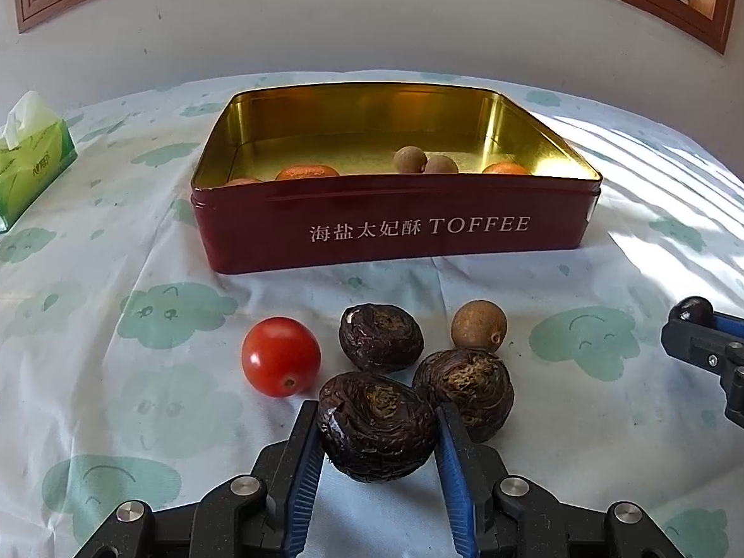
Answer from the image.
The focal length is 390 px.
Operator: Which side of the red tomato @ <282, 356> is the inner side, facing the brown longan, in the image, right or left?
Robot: Right.
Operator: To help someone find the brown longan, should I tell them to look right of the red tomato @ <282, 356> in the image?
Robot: Yes.
